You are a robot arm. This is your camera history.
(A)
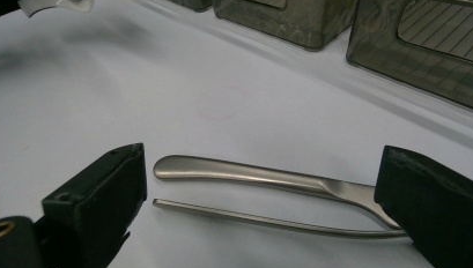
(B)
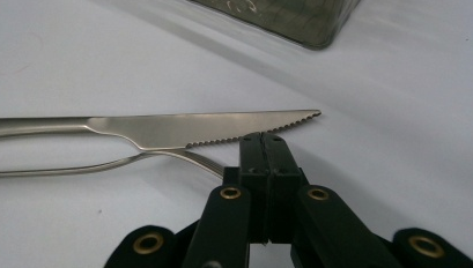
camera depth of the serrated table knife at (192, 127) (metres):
0.14
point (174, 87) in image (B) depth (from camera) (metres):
0.15
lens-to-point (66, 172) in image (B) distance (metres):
0.14
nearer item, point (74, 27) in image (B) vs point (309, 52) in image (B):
point (309, 52) in image (B)
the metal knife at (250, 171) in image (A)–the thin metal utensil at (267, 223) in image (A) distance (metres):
0.03
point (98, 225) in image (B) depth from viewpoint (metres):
0.13
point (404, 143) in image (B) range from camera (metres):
0.12
